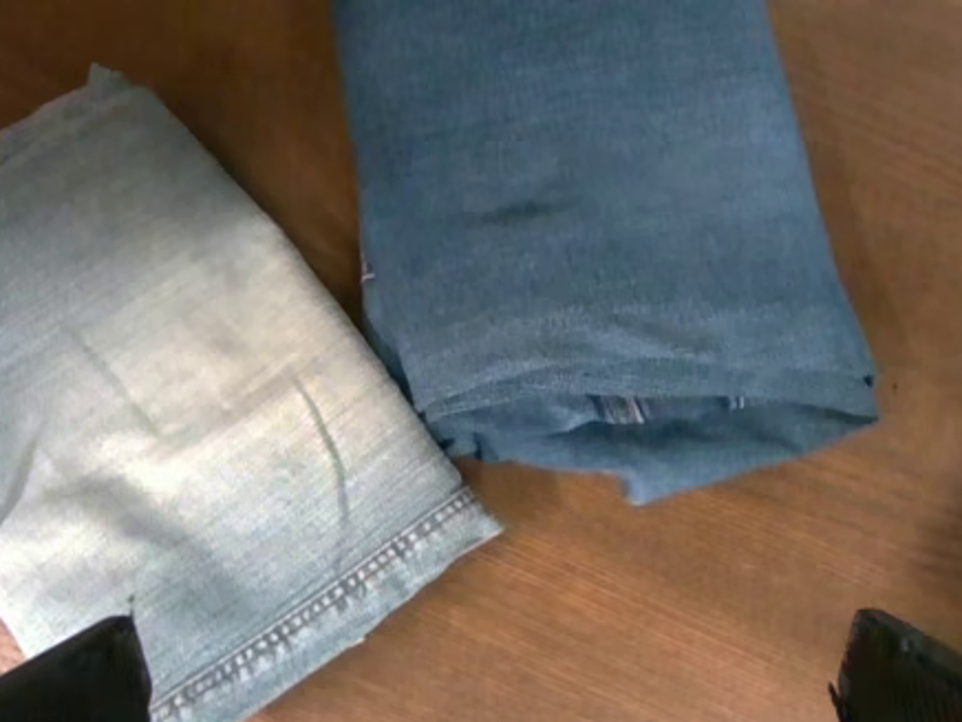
Relative to the end effector, the light grey-blue cloth at (x=197, y=478) falls on the left.
Looking down the gripper's axis, the fingertips are behind the light grey-blue cloth at (x=197, y=478) by 15 cm.
